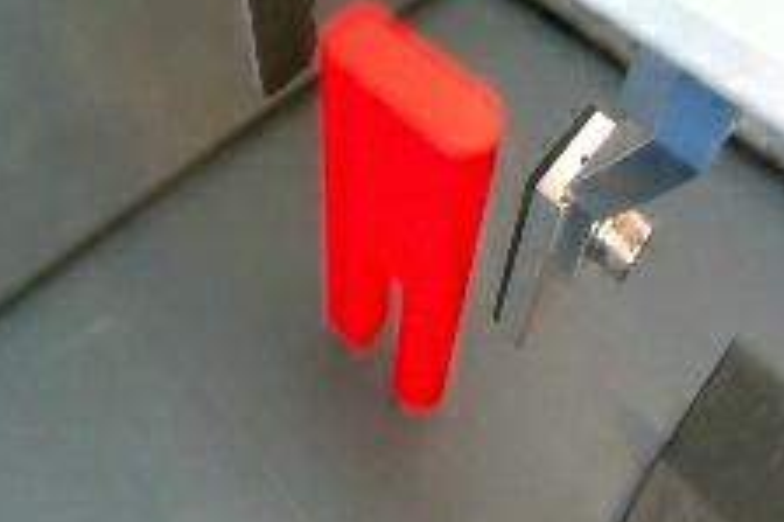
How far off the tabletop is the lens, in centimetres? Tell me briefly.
The camera is 18.9 cm above the tabletop.

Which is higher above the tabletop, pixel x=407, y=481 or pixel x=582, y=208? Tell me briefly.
The one that's higher is pixel x=582, y=208.

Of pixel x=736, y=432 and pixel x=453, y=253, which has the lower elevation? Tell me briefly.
Of pixel x=736, y=432 and pixel x=453, y=253, pixel x=736, y=432 is lower.

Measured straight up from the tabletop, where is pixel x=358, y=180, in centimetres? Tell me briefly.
Measured up from the tabletop, pixel x=358, y=180 is at 7.2 cm.

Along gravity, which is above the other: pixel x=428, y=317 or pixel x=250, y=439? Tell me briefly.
Of pixel x=428, y=317 and pixel x=250, y=439, pixel x=428, y=317 is higher.

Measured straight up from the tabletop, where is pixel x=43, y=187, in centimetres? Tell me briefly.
Measured up from the tabletop, pixel x=43, y=187 is at 2.5 cm.

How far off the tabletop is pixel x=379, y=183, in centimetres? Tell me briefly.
Relative to the tabletop, the height of pixel x=379, y=183 is 7.7 cm.

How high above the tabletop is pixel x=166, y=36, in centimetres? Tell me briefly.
Relative to the tabletop, the height of pixel x=166, y=36 is 4.0 cm.

